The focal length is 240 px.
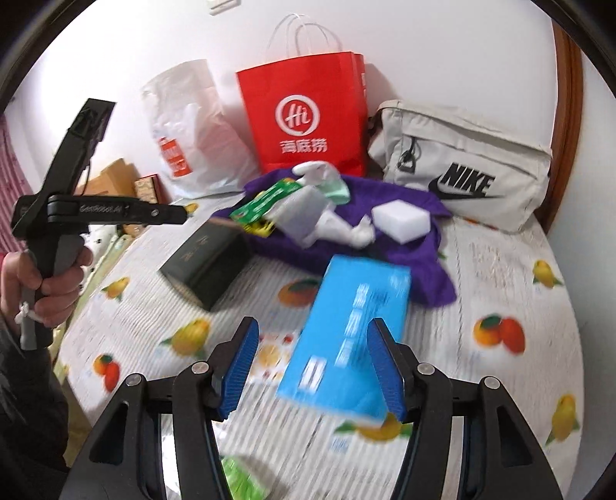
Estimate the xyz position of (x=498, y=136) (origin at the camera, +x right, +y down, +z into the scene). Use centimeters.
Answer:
(29.9, -20.2, 25.4)

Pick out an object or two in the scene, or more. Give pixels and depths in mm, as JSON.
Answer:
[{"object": "blue box", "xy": [354, 330], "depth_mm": 189}]

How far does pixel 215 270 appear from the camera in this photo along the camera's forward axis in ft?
0.944

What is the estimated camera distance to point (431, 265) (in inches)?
9.90

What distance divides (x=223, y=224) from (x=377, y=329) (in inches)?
10.93

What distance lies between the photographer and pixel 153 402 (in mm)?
59

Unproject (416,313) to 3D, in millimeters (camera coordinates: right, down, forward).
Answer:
(120, 61, 253)

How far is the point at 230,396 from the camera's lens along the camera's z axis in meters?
0.070

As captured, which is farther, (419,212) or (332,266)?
(419,212)

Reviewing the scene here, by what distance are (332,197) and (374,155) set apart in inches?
4.77

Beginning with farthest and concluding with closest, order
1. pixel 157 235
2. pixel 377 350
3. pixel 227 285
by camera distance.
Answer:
pixel 157 235
pixel 227 285
pixel 377 350

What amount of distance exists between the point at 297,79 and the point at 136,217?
0.361 meters

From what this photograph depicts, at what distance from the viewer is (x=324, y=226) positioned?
33.3 cm

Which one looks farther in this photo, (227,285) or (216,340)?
(227,285)

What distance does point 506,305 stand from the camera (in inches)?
9.10

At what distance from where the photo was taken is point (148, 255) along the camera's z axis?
40.4cm

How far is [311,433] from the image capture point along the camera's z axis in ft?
0.583

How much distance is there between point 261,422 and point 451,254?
0.326 meters
